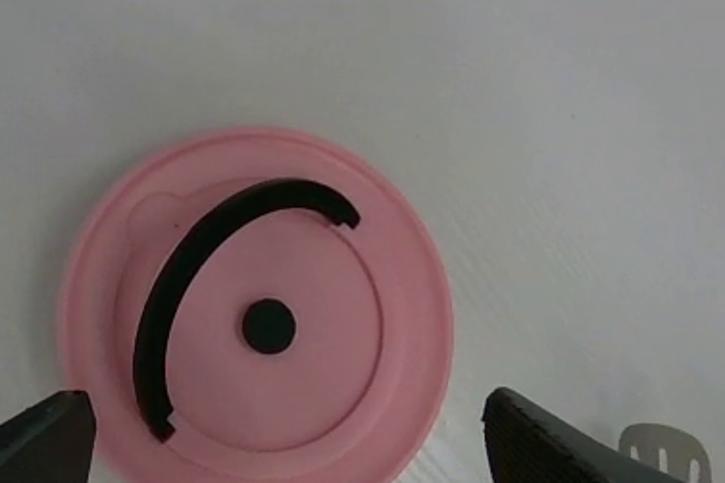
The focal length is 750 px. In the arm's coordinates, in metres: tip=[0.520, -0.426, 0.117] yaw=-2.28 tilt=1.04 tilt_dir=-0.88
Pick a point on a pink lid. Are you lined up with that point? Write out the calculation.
Pink lid: pixel (256, 301)
Going straight down, the gripper lands at: (217, 413)
Gap right in the picture: about 0.011 m
Gap up in the picture: about 0.033 m
Picture right, in the arm's axes = (cos(yaw), sin(yaw)) = (cos(-2.28), sin(-2.28)) = (-0.651, -0.759)
Picture up, in the arm's axes = (-sin(yaw), cos(yaw)) = (0.759, -0.651)
Move = gap right * picture right + gap up * picture up = 0.011 * (-0.651, -0.759) + 0.033 * (0.759, -0.651) = (0.018, -0.030) m
New position = tip + move = (0.520, -0.426) + (0.018, -0.030) = (0.538, -0.456) m
Length of the move = sqrt(0.018^2 + (-0.030)^2) = 0.035 m
Lined up (within 0.02 m)? 0.035 >= 0.02, so no
